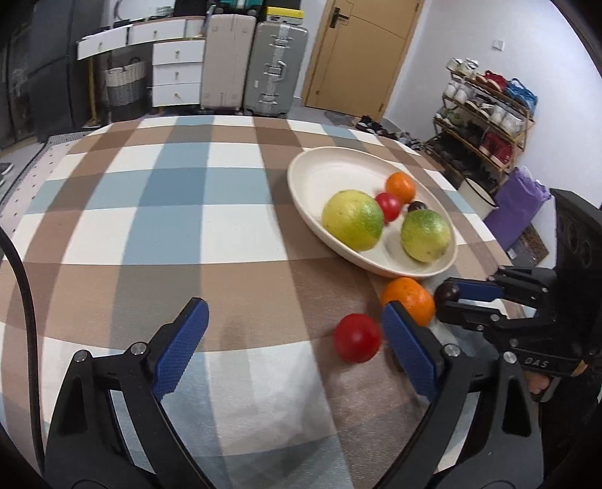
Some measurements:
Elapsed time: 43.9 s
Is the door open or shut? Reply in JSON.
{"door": "shut"}
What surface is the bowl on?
It is on a table with a brown, blue and white checked covering.
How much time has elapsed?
43.9 s
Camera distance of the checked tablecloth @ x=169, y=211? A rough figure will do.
About 24 cm.
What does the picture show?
Gripper jaws reach over a checked table with a white bowl of round fruit and a few more pieces beside it, with suitcases and a shoe rack in the background.
